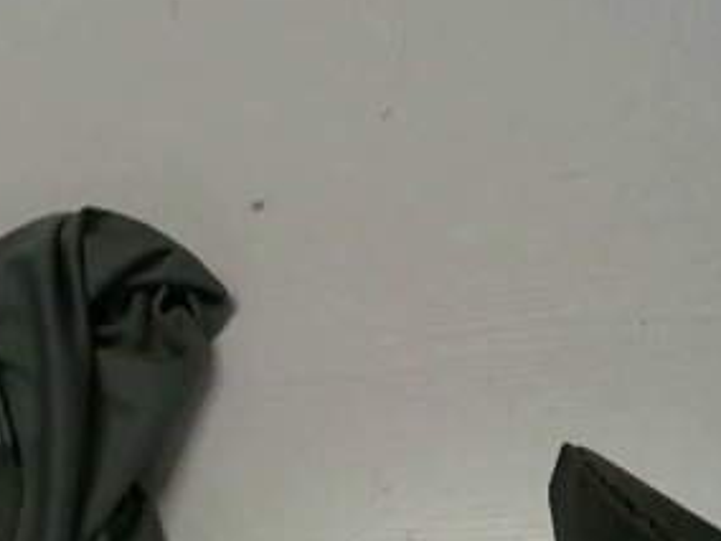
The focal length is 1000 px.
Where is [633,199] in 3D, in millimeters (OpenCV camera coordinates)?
(111, -28, 415)

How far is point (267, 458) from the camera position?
40.2 cm

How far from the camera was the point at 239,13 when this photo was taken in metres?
0.55

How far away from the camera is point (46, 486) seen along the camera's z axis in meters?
0.38

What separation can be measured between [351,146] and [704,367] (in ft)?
0.64

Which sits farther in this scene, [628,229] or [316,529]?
[628,229]

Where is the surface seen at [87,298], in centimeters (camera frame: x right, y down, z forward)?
(-11.7, 1.2, 42.5)

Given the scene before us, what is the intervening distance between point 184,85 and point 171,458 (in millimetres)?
214

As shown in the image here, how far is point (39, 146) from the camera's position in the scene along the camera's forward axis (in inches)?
21.53

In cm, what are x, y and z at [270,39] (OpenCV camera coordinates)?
(-4.8, -12.0, 53.2)

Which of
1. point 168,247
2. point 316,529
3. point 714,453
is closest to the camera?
point 714,453

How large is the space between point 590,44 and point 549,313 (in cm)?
14.0

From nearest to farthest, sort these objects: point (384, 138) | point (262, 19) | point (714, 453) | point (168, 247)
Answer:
point (714, 453)
point (168, 247)
point (384, 138)
point (262, 19)

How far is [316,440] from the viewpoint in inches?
15.73

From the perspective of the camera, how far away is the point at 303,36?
526 millimetres

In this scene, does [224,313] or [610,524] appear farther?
[224,313]

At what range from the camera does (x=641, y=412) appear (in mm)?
365

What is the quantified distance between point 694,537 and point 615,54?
38.1 cm

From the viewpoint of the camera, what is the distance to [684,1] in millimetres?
461

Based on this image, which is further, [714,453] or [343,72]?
[343,72]

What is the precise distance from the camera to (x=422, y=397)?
39.5cm

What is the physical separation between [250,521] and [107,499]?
0.06m

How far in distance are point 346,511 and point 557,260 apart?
0.13 m
